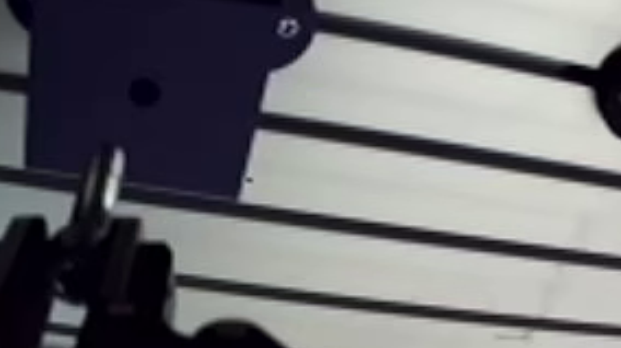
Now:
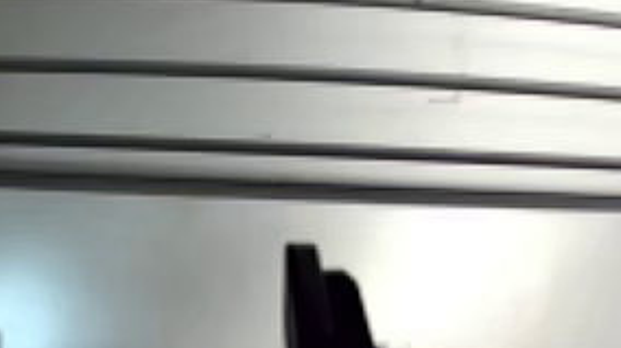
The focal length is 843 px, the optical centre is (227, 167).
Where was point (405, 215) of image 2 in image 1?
out of view
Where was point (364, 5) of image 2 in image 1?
[451, 244]
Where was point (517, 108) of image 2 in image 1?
[586, 346]
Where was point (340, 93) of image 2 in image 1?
[395, 323]
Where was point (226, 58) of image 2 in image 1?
[267, 280]
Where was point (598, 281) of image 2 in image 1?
out of view
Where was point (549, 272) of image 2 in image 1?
out of view
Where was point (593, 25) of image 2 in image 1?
out of view
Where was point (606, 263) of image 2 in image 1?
out of view
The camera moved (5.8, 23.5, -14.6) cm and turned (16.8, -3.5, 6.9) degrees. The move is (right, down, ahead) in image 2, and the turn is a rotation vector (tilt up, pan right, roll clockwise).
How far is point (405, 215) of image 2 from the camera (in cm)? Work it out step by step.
In image 1: out of view, so can't triangulate
Depth by eye ~ 54.5 cm
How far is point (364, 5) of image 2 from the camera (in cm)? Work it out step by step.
In image 1: (451, 244)
Lens distortion: too large to triangulate
Depth by eye ~ 51.0 cm
